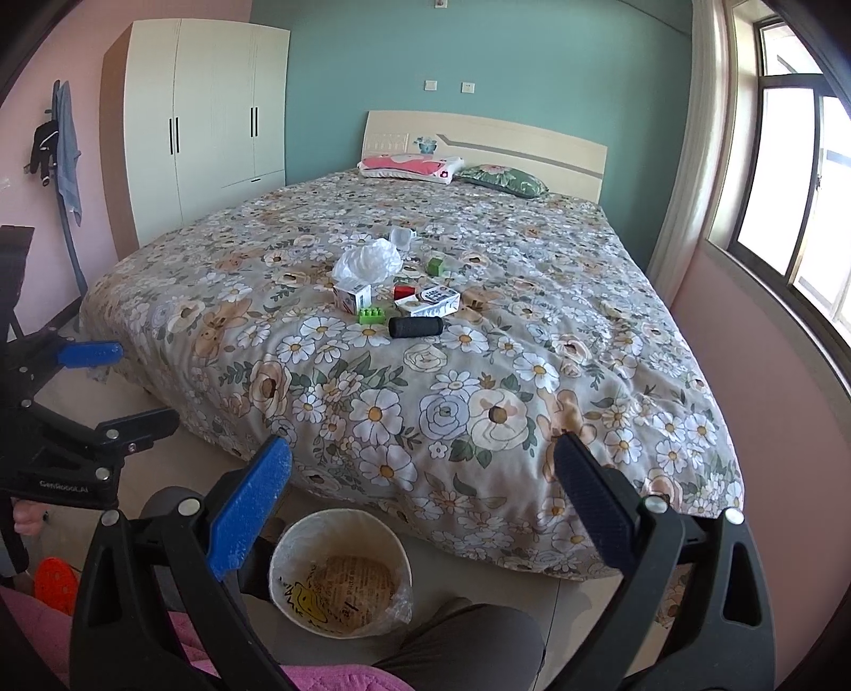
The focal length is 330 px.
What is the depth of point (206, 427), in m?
0.563
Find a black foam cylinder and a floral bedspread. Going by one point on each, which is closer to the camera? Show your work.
Black foam cylinder: pixel (403, 327), depth ≈ 50.8 cm
Floral bedspread: pixel (439, 432), depth ≈ 39.4 cm
Comparison: 39.4 < 50.8
Closer: floral bedspread
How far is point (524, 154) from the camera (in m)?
1.891
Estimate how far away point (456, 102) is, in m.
1.868
